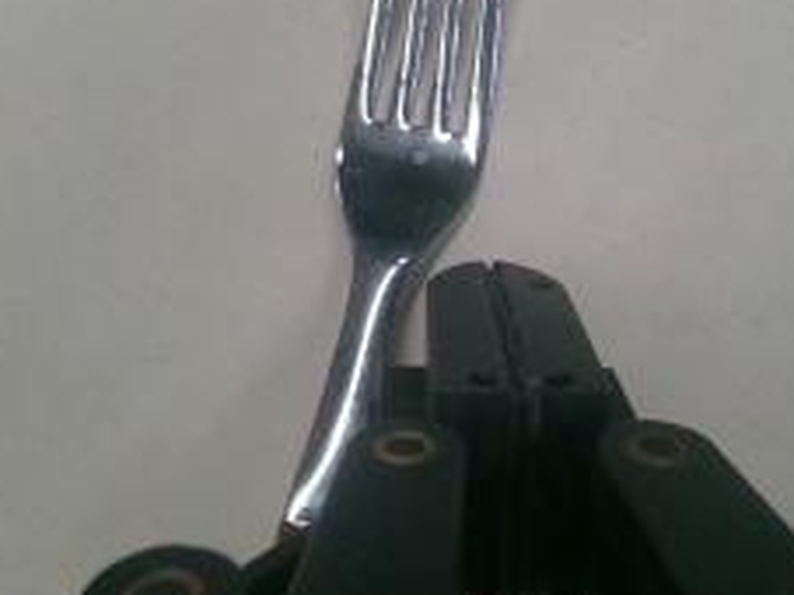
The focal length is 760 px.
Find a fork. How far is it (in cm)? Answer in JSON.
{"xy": [410, 155], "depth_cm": 12.7}
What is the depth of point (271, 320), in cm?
12.1
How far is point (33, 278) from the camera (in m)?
0.125
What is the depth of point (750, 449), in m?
0.113
